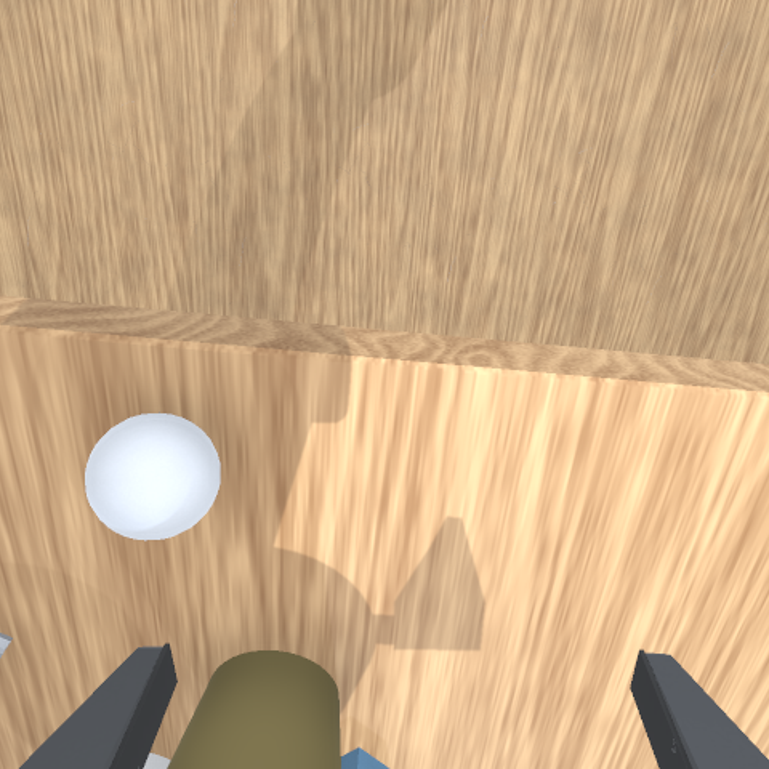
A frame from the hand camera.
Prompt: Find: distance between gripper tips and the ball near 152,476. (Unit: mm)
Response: About 114 mm.

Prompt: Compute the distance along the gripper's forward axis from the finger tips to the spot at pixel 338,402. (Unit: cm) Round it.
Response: The spot at pixel 338,402 is 12 cm ahead.

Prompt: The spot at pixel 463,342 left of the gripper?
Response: No

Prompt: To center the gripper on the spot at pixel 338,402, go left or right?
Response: Left!

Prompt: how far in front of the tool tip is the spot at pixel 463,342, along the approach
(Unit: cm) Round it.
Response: Estimated 14 cm.

